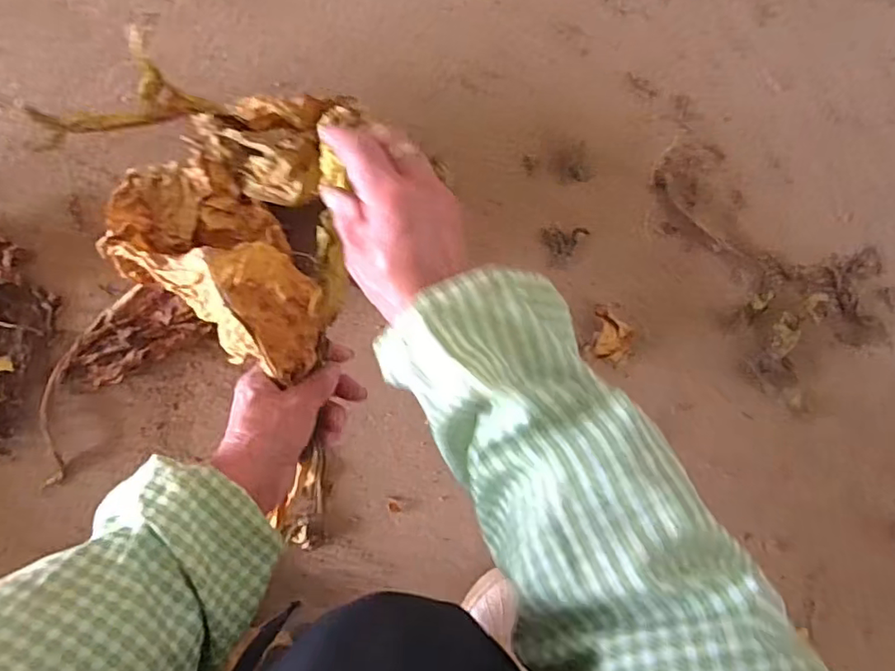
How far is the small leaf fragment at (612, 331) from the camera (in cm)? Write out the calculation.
Edge pixels: (610, 309), (610, 362)
Physical span ≈ 4.7 cm
Apparent span = 362 - 309 = 53 px
Focal length ≈ 580 px
Depth = focal length · physical span / apparent span = 580 · 4.7 / 53 = 51.4 cm
